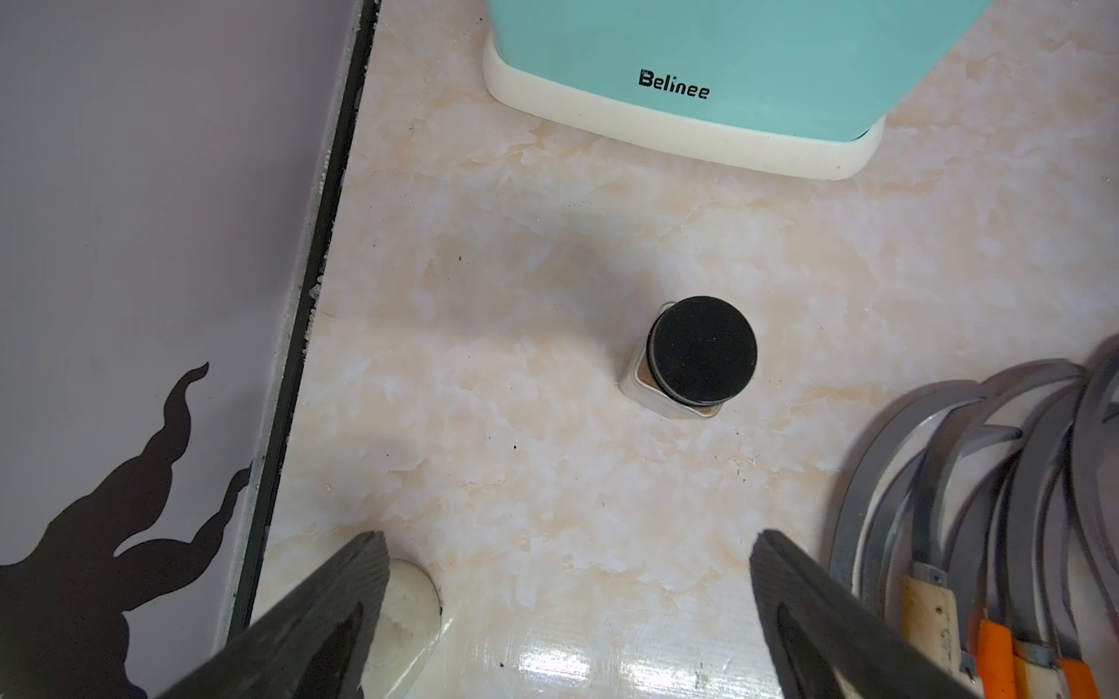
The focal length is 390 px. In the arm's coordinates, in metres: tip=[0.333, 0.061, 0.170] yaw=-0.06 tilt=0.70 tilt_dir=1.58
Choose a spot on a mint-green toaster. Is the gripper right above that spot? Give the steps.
Mint-green toaster: pixel (767, 85)
Going straight down, the gripper lands at: (577, 480)
Offset right in the image ≈ 0.109 m
Offset up in the image ≈ 0.203 m
Image right, in the arm's axes = (cos(yaw), sin(yaw)) = (cos(-0.06), sin(-0.06)) = (0.998, -0.060)
Image up, in the arm's axes = (-sin(yaw), cos(yaw)) = (0.060, 0.998)
Move = offset right × image right + offset up × image up = 0.109 × (0.998, -0.060) + 0.203 × (0.060, 0.998) = (0.121, 0.196) m
Goal = tip + move = (0.333, 0.061) + (0.121, 0.196) = (0.454, 0.257) m
Length of the move = √(0.121² + 0.196²) = 0.230 m
Lined up (within 0.02 m)? 0.230 ≥ 0.02, so no
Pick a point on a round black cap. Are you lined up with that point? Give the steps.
Round black cap: pixel (701, 350)
Going straight down, the gripper lands at: (577, 480)
Offset right in the image ≈ 0.053 m
Offset up in the image ≈ 0.057 m
Image right, in the arm's axes = (cos(yaw), sin(yaw)) = (cos(-0.06), sin(-0.06)) = (0.998, -0.060)
Image up, in the arm's axes = (-sin(yaw), cos(yaw)) = (0.060, 0.998)
Move = offset right × image right + offset up × image up = 0.053 × (0.998, -0.060) + 0.057 × (0.060, 0.998) = (0.056, 0.054) m
Goal = tip + move = (0.333, 0.061) + (0.056, 0.054) = (0.389, 0.115) m
Length of the move = √(0.056² + 0.054²) = 0.078 m
Lined up (within 0.02 m)? 0.078 ≥ 0.02, so no
